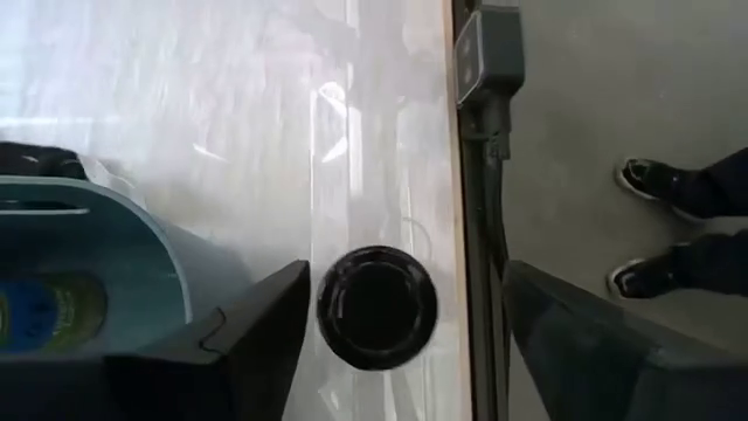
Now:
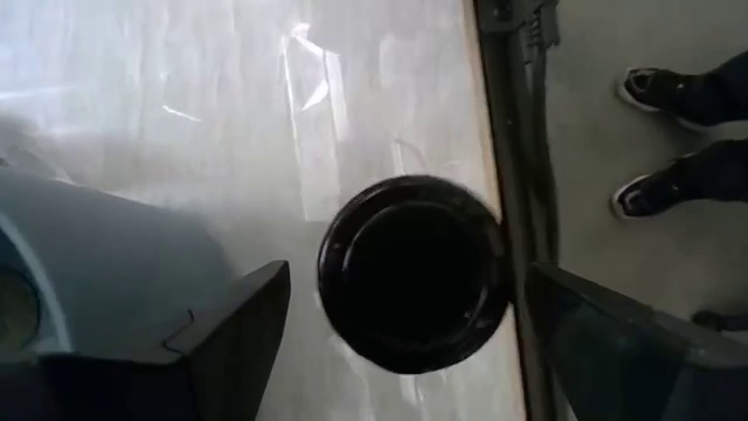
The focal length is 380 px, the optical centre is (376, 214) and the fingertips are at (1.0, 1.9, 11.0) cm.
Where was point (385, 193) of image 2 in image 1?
[370, 254]
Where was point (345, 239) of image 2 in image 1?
[337, 276]
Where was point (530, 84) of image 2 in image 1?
[492, 184]
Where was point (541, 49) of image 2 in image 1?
[498, 161]
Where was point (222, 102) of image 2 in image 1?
[256, 150]
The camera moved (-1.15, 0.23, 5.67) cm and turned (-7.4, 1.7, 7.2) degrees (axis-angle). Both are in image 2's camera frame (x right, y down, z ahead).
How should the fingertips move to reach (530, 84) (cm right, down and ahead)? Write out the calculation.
In image 1: (492, 184)
Lens distortion: small
Corrected for the turn = (492, 184) rotated by (7.4, -1.7, -7.2) degrees = (474, 120)
Shift in x = 474 - 530 = -56 px
Pixels from centre = 474 - 376 = 98 px
Depth = (focal length * move right - pixels from centre * move ahead) / shift = (380 * (-1.15) - 98 * 5.67) / (-56) = (-437 - 555.66) / (-56) = -992.66 / (-56) = 17.7 cm
Right of the camera = (x - centre x) * depth / focal length = (530 - 376) * 17.7 / 380 = 7.2 cm
Down from the camera = (y - centre y) * depth / focal length = (84 - 214) * 17.7 / 380 = -6.1 cm
From the fingertips = (right, down, depth) - fingertips = (7.2, -6.1, 17.7) - (1.0, 1.9, 11.0) = (6.2, -8.0, 6.7) cm
Between the fingers? no
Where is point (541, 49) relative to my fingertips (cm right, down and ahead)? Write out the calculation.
In image 1: (498, 161)
Lens distortion: small
Corrected for the turn = (498, 161) rotated by (7.4, -1.7, -7.2) degrees = (478, 96)
Shift in x = 478 - 541 = -63 px
Pixels from centre = 478 - 376 = 102 px
Depth = (focal length * move right - pixels from centre * move ahead) / shift = (380 * (-1.15) - 102 * 5.67) / (-63) = (-437 - 578.34) / (-63) = -1015.34 / (-63) = 16.1 cm
Right of the camera = (x - centre x) * depth / focal length = (541 - 376) * 16.1 / 380 = 7.0 cm
Down from the camera = (y - centre y) * depth / focal length = (49 - 214) * 16.1 / 380 = -7.0 cm
From the fingertips = (right, down, depth) - fingertips = (7.0, -7.0, 16.1) - (1.0, 1.9, 11.0) = (6.0, -8.9, 5.1) cm
Between the fingers? no
